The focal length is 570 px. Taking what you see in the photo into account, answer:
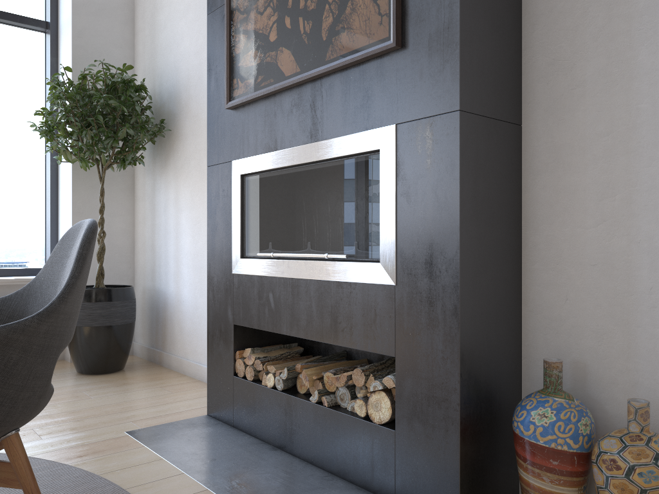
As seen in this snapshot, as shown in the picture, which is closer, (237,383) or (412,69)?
(412,69)

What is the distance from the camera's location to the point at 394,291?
181 cm

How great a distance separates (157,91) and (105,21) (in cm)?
74

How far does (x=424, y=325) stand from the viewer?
1.72 meters

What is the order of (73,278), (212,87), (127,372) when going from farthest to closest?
(127,372), (212,87), (73,278)

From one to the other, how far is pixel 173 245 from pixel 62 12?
1985mm

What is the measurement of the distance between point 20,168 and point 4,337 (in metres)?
3.53

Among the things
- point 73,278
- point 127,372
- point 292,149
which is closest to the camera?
point 73,278

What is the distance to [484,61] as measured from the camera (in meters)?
1.69

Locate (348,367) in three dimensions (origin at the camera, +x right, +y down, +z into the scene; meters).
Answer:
(0.07, 0.46, 2.18)

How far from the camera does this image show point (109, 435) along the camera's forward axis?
2.46m

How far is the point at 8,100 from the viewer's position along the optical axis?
4184 mm

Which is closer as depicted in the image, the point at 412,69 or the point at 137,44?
the point at 412,69

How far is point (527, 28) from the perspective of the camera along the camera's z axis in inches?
71.1

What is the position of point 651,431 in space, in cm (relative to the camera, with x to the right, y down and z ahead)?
(81, 46, 143)

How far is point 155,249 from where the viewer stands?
4.02 metres

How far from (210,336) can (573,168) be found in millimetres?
1790

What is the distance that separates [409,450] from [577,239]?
0.81 meters

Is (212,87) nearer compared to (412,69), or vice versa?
(412,69)

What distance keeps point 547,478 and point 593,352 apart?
0.38m

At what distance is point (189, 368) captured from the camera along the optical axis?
3.58m

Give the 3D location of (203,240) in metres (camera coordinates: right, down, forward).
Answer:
(-0.77, -0.04, 3.47)

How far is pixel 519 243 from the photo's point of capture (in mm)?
1813
